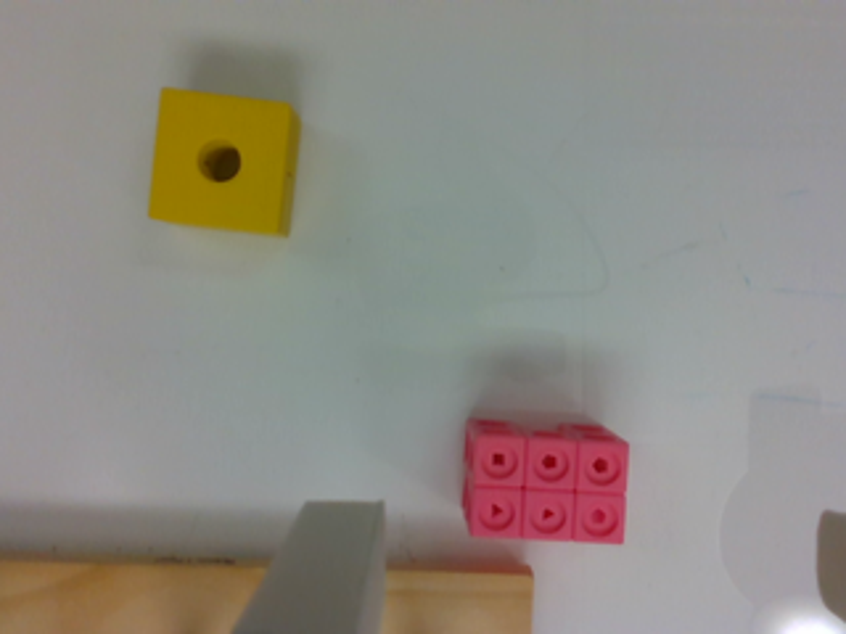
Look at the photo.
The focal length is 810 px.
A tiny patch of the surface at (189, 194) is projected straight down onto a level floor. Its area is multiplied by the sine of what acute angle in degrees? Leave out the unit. 88
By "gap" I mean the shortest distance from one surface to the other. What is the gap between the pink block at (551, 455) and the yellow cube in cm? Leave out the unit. 12.3
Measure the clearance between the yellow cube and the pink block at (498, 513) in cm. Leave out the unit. 12.3
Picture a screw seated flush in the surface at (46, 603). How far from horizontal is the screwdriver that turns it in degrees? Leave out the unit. 88
